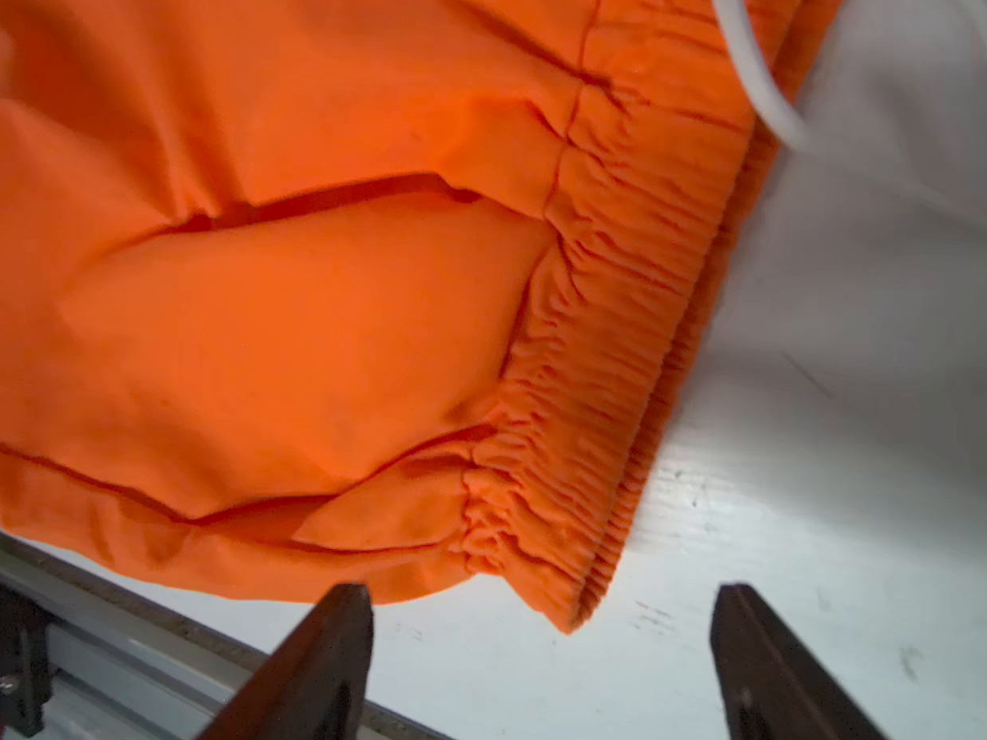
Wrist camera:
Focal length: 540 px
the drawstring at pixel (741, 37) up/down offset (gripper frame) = 0.084 metres up
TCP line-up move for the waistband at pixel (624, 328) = 0.022 metres right, 0.020 metres up
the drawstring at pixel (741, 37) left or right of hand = Right
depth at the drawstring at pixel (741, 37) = 0.118 metres
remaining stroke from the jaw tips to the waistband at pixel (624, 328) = 0.061 metres
